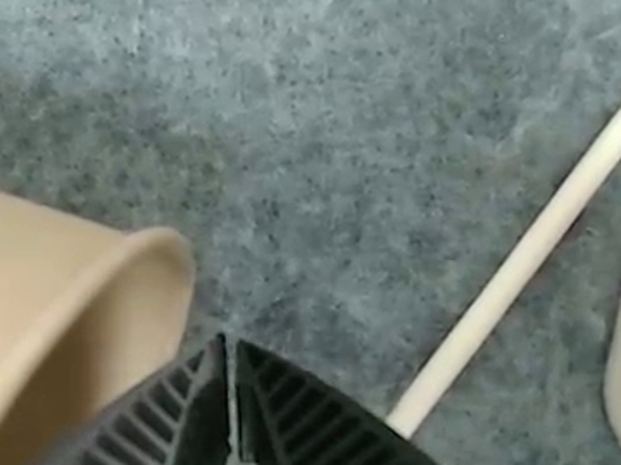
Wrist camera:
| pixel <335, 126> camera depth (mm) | 150 |
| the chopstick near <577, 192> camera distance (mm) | 152 |
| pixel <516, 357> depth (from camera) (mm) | 155 |
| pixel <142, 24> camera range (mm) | 148 |
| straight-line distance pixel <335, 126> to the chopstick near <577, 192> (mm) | 49 |
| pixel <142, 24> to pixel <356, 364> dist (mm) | 76 |
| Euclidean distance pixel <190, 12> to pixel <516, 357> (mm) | 92 |
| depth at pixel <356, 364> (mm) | 151 |
